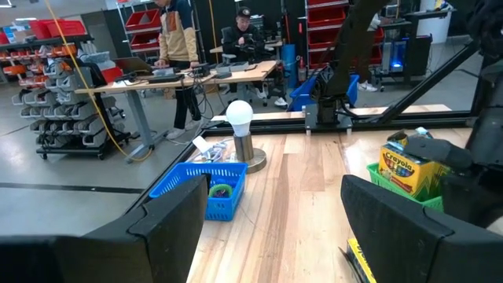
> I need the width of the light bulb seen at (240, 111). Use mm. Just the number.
50
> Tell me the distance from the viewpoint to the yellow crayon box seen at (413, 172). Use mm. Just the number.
295
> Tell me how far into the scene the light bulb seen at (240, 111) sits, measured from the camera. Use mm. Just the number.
538
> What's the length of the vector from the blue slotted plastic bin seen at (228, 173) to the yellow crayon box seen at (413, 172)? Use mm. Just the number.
315
